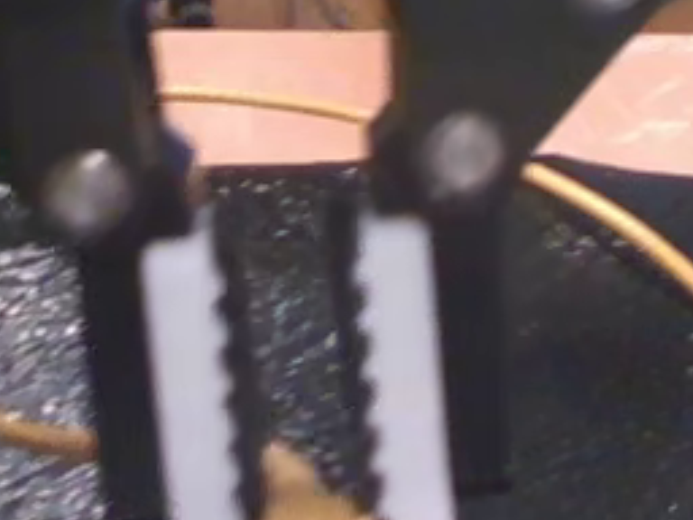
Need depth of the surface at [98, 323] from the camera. Estimated at 14.4 cm.
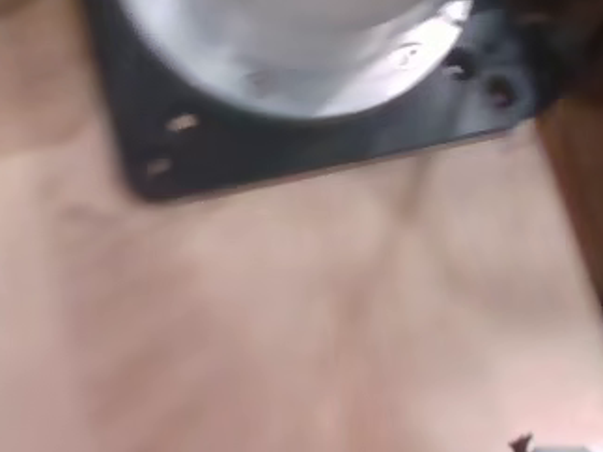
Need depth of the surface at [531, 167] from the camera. Estimated at 39.5 cm.
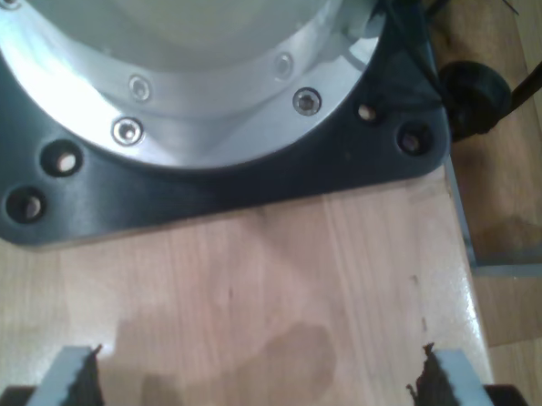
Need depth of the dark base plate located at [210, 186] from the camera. Estimated at 15.9 cm.
